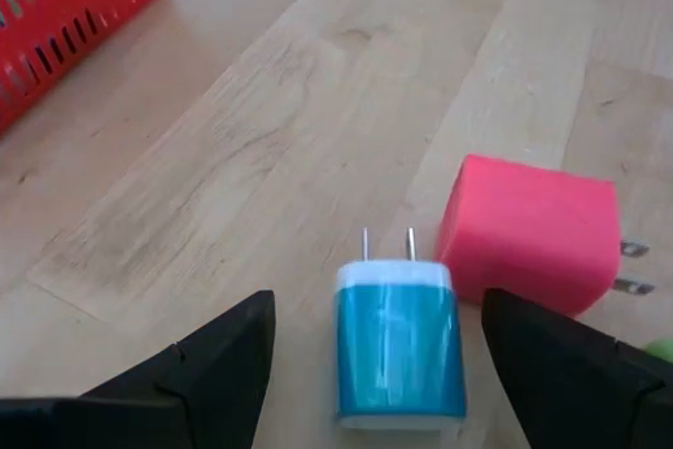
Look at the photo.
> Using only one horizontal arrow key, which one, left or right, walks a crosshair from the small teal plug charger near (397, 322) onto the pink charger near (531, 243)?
right
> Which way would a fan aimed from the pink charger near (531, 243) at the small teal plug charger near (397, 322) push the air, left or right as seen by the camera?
left
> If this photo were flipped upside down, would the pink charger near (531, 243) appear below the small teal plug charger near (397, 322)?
yes
